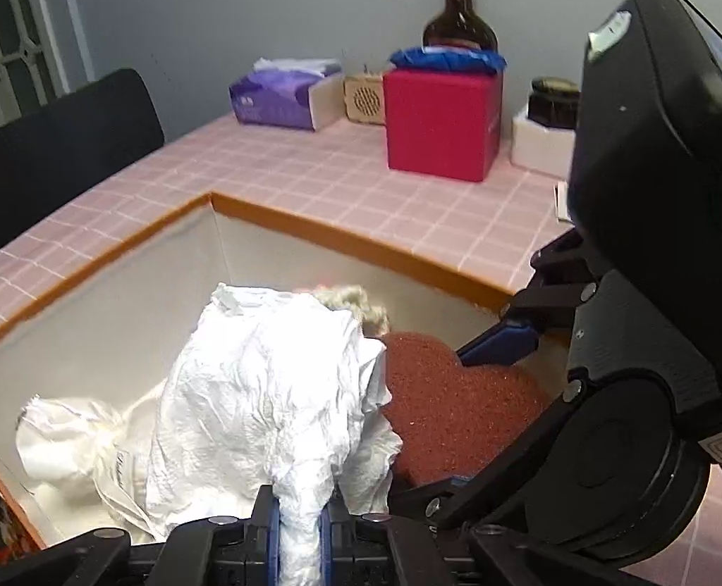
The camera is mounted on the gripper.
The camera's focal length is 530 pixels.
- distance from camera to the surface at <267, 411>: 15 cm
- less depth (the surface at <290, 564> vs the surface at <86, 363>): The surface at <290, 564>
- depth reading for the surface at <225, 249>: 36 cm
